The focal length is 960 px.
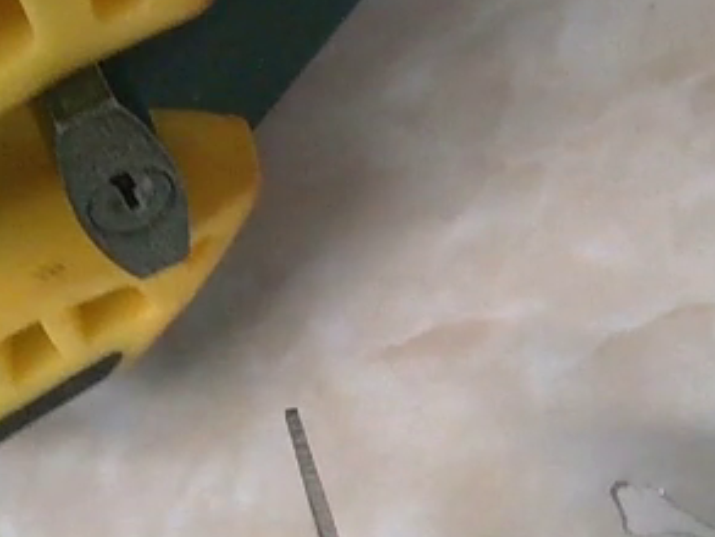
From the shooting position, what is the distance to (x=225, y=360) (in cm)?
19.2

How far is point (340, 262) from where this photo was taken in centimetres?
18.5

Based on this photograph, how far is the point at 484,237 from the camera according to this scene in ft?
0.546

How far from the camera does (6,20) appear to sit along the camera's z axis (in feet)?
0.324

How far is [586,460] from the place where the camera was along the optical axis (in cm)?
13.8

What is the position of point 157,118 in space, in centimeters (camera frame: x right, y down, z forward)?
(-2.8, -2.1, 13.6)

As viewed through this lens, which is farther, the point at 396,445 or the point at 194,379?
the point at 194,379

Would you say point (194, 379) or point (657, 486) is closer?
point (657, 486)

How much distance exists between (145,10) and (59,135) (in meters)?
0.017

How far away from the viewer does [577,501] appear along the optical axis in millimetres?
136

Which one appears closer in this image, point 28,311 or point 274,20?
point 28,311

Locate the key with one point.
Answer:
(320,526)

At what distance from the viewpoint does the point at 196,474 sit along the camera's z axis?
18.3 cm

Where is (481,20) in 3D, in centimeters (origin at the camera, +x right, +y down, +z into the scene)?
(2.4, -4.9, 19.0)

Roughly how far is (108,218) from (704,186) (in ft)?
0.288

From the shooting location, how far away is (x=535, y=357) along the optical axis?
0.150 metres

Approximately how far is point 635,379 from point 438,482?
35 millimetres

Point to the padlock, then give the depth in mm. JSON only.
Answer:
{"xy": [135, 196], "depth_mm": 119}

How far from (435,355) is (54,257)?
67 millimetres
